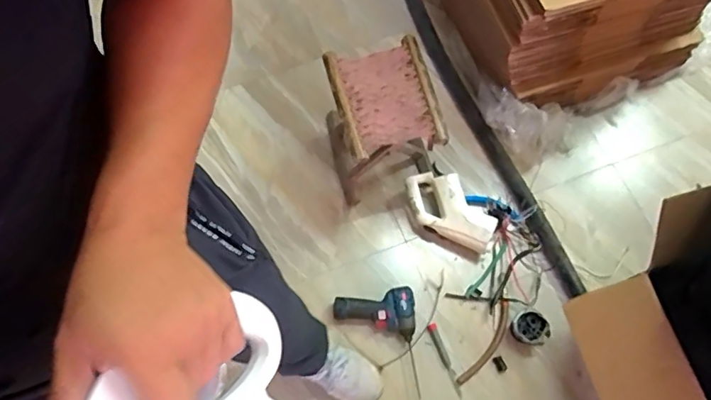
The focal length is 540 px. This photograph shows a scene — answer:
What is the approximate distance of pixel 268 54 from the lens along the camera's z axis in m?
1.639

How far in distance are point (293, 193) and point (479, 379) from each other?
0.658 metres

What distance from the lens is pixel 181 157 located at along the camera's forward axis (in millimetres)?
337

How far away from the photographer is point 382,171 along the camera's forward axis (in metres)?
1.488

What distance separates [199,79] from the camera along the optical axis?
360mm

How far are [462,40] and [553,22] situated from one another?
1.225 feet

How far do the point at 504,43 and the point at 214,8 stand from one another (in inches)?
43.76

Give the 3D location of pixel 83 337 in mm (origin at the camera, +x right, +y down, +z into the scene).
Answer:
(-142, 72, 280)

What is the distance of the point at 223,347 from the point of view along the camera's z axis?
1.064ft

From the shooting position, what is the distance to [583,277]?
4.479 ft

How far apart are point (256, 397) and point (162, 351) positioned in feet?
0.331

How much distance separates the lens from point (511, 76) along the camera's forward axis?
1.385 m

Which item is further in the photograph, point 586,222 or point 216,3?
point 586,222

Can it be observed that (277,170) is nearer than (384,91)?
No

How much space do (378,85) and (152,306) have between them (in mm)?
1038

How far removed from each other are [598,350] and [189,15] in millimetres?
1164

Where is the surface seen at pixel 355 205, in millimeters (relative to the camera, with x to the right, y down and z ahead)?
(1, 14, 1436)

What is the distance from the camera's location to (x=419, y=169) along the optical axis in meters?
1.478

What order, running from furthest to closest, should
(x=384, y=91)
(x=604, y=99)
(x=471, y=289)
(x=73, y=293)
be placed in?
(x=604, y=99)
(x=471, y=289)
(x=384, y=91)
(x=73, y=293)

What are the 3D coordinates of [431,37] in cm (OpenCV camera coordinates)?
(23.8, -50.5, 167.1)

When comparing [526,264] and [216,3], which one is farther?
[526,264]

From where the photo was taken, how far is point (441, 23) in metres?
1.671

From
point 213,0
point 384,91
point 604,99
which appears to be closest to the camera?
point 213,0
